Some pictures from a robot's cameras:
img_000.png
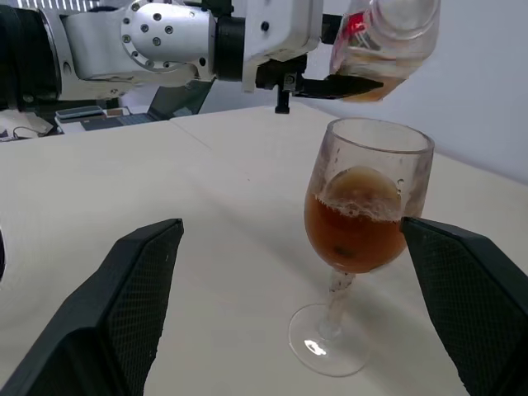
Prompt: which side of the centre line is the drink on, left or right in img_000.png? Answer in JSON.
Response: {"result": "right"}

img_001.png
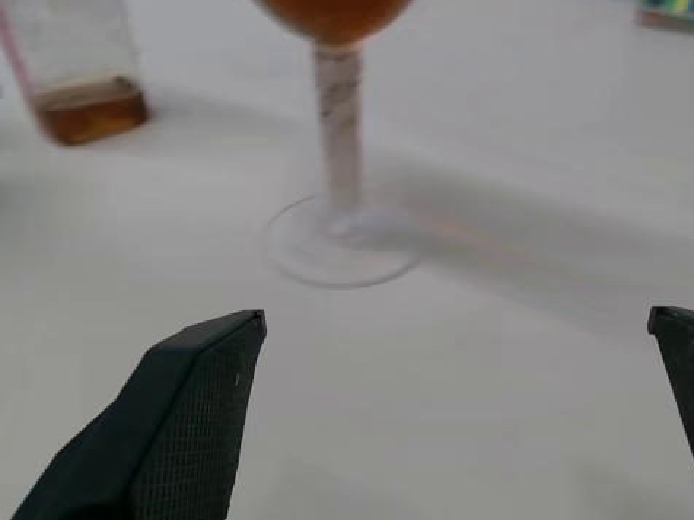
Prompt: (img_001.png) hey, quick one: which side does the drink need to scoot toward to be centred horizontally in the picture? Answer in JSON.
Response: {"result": "right"}

